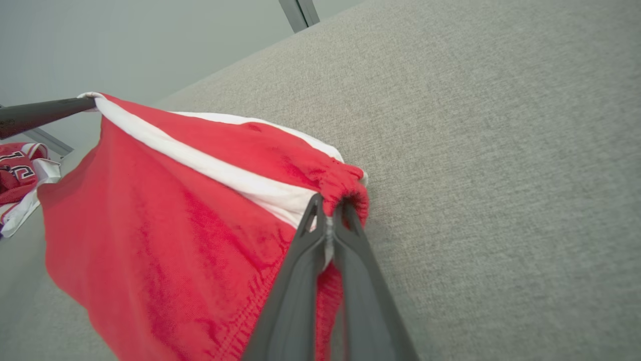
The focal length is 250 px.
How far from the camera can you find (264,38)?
646 mm

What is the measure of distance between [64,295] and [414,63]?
0.350 m

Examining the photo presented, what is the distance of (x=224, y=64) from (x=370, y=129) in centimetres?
68.0

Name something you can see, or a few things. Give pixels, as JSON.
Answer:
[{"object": "crumpled jersey", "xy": [17, 170]}]

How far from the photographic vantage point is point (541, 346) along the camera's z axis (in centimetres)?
8.6

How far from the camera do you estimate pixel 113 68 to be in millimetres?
684

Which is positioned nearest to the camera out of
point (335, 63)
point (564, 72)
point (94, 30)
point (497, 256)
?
point (497, 256)

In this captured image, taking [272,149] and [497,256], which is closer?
[497,256]

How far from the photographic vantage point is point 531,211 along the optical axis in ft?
0.351

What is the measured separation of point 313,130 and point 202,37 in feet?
2.095

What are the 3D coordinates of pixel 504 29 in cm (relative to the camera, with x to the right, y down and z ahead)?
(13.2, -10.8, 16.9)

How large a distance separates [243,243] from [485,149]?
0.464ft

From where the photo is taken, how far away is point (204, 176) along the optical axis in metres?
0.167

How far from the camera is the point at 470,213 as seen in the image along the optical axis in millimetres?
116

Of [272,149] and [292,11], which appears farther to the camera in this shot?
[292,11]

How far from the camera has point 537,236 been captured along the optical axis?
10.2 cm

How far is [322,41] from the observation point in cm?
26.3

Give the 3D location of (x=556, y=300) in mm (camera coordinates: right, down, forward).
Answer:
(91, 46, 90)
